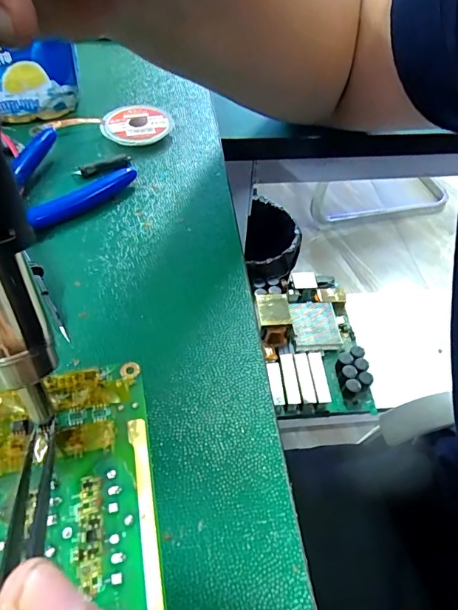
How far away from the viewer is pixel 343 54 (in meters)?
0.304

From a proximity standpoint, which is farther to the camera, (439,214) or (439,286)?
(439,214)

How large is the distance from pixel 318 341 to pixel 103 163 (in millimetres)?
684

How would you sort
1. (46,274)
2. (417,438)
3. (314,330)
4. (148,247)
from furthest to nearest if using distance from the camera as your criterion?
(314,330) > (417,438) > (148,247) > (46,274)

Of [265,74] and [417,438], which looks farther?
[417,438]

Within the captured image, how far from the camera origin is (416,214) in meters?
1.570

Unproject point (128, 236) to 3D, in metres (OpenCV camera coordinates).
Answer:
(-0.062, -0.042, 0.267)

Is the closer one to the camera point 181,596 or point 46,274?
point 181,596

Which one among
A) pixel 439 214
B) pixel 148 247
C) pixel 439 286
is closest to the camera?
pixel 148 247

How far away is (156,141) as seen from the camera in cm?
32.5

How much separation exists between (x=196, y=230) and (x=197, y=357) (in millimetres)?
93

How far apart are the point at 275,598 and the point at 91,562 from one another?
68mm

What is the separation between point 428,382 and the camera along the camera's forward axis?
1.225m

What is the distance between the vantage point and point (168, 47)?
205mm

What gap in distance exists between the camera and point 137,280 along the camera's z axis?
0.801ft

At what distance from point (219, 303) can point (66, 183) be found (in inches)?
5.83

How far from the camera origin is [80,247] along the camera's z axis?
258mm

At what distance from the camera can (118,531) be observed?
0.423ft

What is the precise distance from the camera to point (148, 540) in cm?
12.7

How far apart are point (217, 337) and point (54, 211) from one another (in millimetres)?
131

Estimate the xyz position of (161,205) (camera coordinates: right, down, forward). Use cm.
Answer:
(-4.4, -6.5, 28.8)

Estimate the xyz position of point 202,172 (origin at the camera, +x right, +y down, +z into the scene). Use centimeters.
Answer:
(-1.9, -9.4, 31.4)

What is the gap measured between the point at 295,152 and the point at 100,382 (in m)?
0.288
